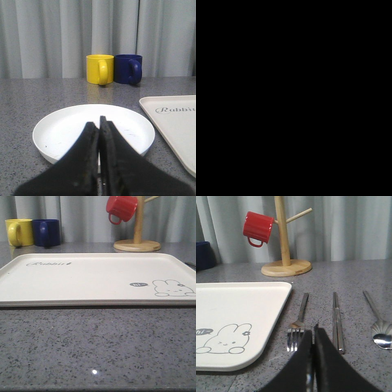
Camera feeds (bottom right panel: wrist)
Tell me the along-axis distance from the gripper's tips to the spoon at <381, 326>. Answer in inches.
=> 6 in
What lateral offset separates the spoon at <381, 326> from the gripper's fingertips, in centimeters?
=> 10 cm right
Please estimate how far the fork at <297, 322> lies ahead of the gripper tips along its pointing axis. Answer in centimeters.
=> 16 cm
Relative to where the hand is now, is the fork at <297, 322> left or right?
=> left
